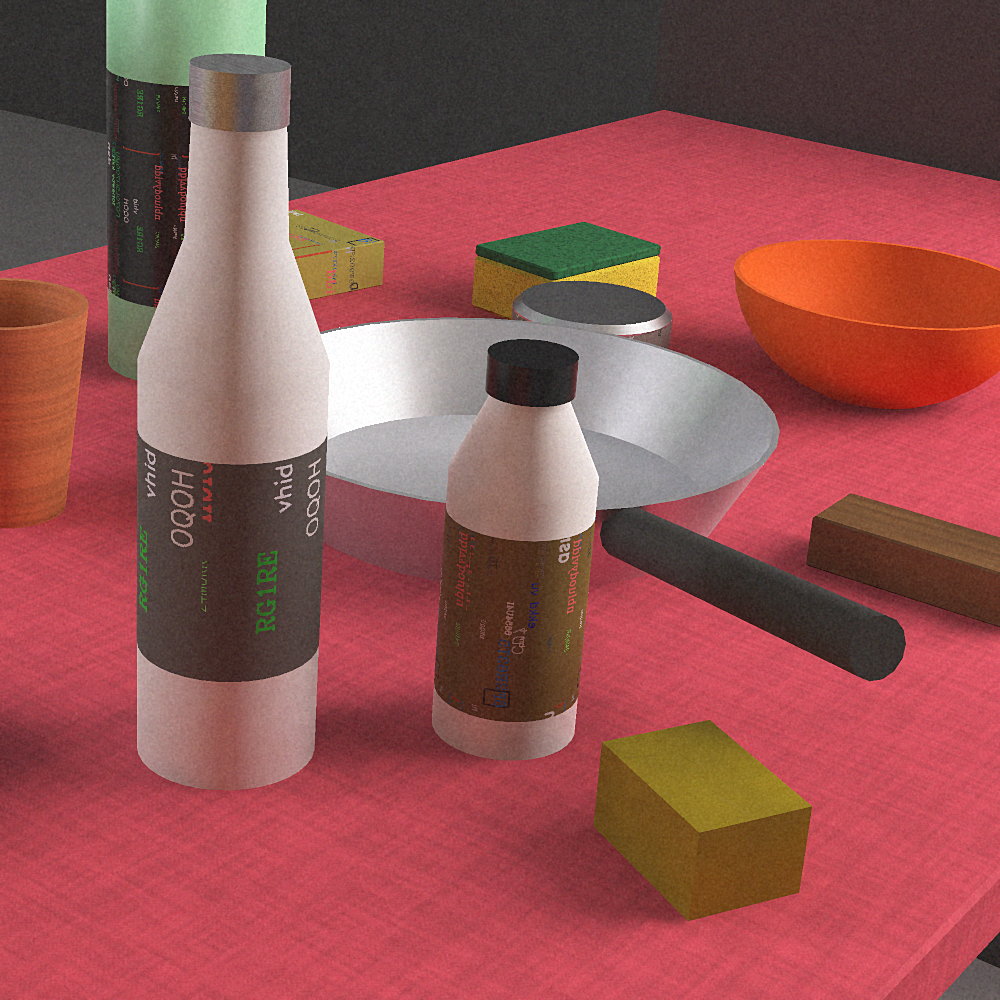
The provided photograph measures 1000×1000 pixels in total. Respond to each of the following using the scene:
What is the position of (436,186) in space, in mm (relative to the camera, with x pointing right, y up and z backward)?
(-44, 219, -1418)

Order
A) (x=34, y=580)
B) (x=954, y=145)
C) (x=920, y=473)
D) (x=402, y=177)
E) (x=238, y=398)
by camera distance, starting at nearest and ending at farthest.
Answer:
(x=238, y=398)
(x=34, y=580)
(x=920, y=473)
(x=402, y=177)
(x=954, y=145)

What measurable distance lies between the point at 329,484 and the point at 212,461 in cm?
18.7

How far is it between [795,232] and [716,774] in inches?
31.37

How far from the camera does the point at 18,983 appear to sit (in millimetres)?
562

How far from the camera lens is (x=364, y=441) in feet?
3.110

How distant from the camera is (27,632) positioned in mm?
755

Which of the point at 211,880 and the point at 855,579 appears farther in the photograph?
the point at 855,579

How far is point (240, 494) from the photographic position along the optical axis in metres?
0.622

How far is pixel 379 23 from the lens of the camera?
389.5 cm

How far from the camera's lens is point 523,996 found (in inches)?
22.54

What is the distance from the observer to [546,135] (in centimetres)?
377.1

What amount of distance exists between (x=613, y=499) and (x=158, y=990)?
15.54 inches

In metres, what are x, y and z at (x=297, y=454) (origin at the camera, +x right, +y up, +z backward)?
(-0.063, 0.014, -0.627)

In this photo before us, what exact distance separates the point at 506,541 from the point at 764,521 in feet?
0.879

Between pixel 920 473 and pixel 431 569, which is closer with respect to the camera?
pixel 431 569

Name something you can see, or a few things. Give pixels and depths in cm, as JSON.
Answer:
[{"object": "bowl", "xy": [878, 297], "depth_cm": 113.6}, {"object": "pan", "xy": [634, 447], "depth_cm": 96.5}]

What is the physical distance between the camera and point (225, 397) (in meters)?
0.610
